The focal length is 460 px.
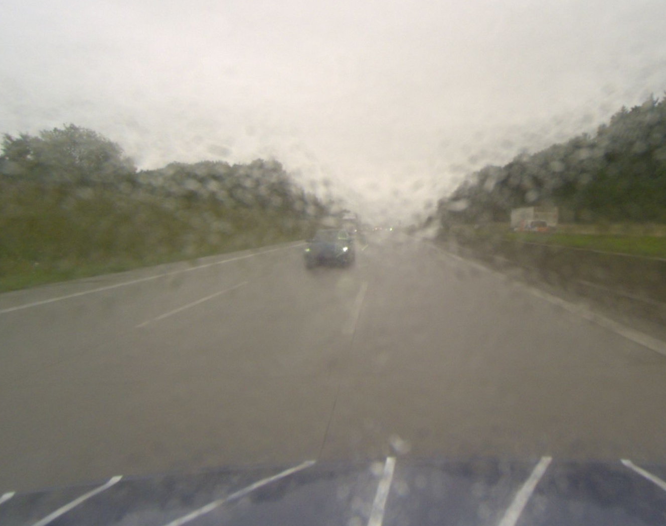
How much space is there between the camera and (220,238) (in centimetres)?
4423

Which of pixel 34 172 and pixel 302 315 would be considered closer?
pixel 302 315

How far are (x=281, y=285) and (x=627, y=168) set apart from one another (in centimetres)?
7926

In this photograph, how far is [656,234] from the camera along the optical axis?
4131 cm

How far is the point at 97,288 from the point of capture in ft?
49.5

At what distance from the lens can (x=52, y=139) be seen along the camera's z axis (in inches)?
1632

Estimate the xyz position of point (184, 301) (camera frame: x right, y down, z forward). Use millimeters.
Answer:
(-3301, 852, 11266)

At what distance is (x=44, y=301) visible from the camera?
12.8 meters

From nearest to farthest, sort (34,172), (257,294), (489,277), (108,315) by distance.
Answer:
(108,315) → (257,294) → (489,277) → (34,172)

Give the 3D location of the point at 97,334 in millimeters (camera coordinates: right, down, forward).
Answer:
(-3808, 1144, 8334)

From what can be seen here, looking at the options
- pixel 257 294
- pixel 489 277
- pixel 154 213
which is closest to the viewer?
pixel 257 294

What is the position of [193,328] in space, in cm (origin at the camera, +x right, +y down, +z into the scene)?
(-228, 108, 835)

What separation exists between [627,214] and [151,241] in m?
66.2

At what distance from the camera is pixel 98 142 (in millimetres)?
42987

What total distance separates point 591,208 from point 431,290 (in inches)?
2966

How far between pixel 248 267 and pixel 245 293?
25.5ft

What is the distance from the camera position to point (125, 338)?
797 centimetres

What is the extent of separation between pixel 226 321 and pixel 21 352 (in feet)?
9.48

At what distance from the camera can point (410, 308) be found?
882cm

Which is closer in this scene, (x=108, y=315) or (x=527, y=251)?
(x=108, y=315)

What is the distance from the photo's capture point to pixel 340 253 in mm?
17117

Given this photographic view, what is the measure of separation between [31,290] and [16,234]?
9.25m

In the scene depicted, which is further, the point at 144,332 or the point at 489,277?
the point at 489,277
